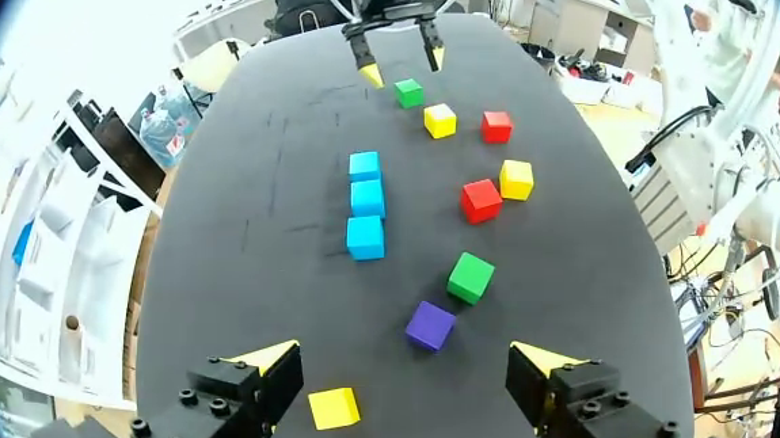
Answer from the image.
A box must be placed so both the yellow cube located at 334,408 and the red cube located at 479,201 are to its right in the image. Which one should it sit just beside, the yellow cube located at 334,408 or the red cube located at 479,201? -> The yellow cube
After a left-right flip of the image, is the yellow cube located at 334,408 to the right or left of the green cube located at 470,275? -> Right
